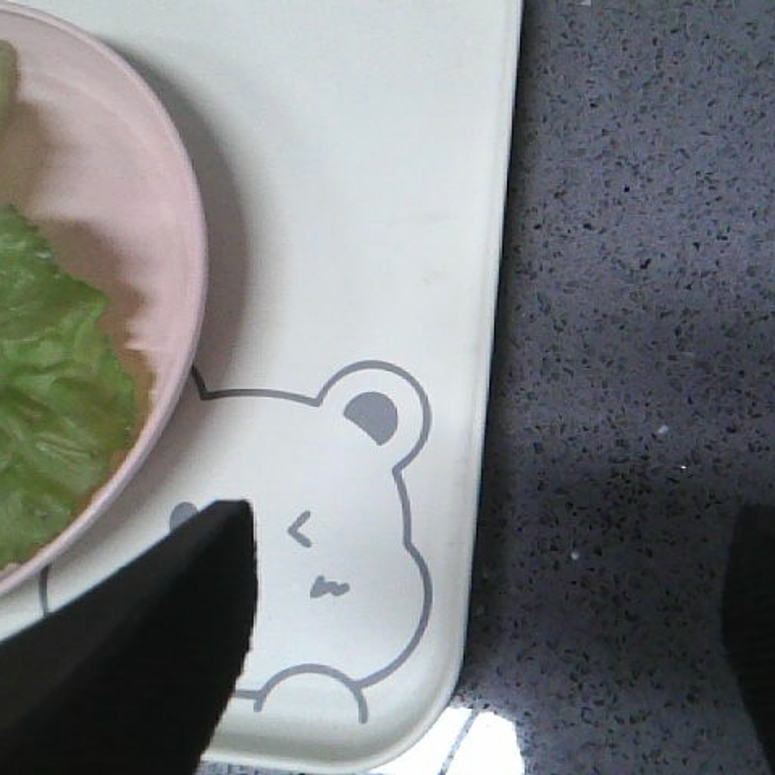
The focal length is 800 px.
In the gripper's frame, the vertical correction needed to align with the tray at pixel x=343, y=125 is 4.9 centimeters up.
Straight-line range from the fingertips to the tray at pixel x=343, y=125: 18.2 centimeters.
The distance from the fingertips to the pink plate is 21.3 centimeters.
